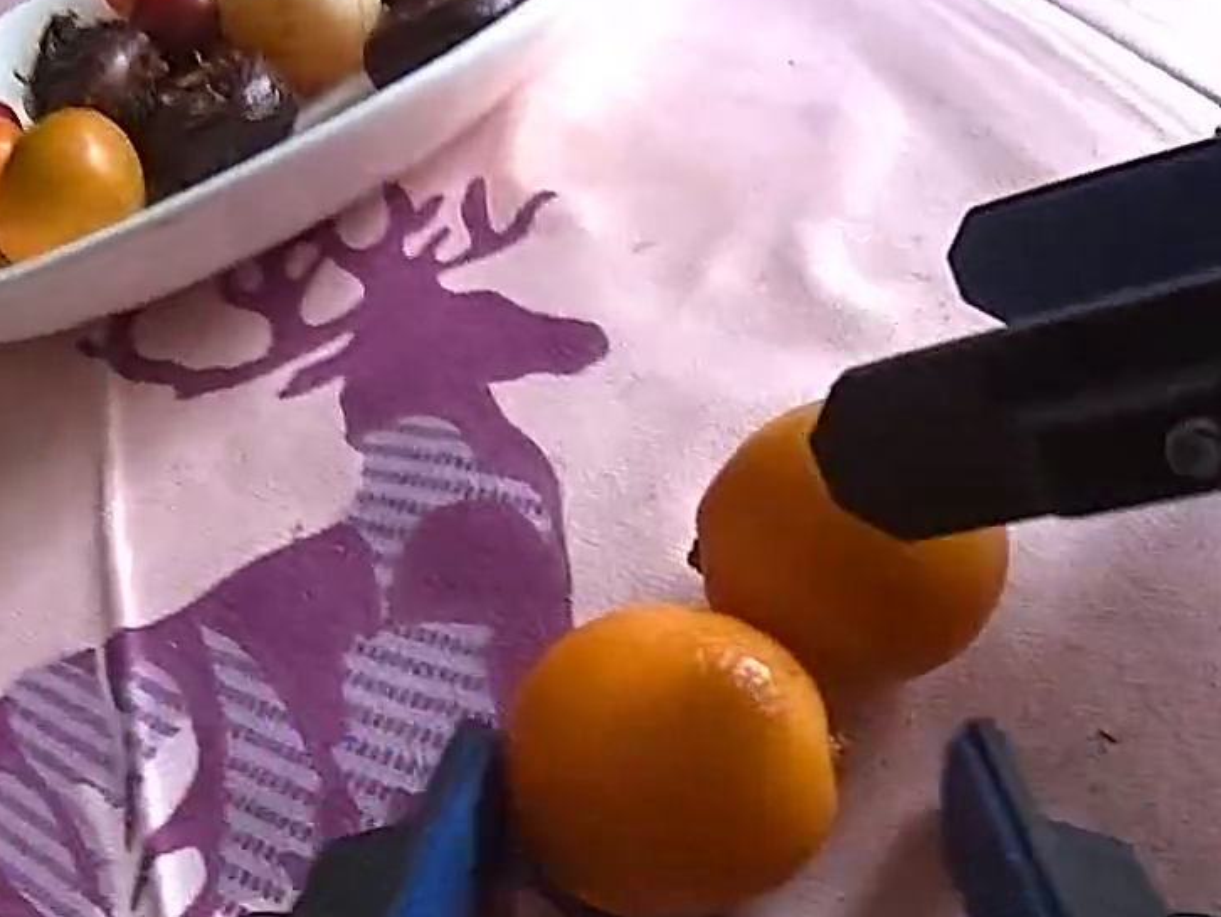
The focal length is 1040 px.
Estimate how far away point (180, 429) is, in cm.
17.9
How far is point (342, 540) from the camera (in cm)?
16.0
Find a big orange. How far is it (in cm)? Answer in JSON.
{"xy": [666, 737], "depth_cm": 10.2}
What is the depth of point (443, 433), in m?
0.171
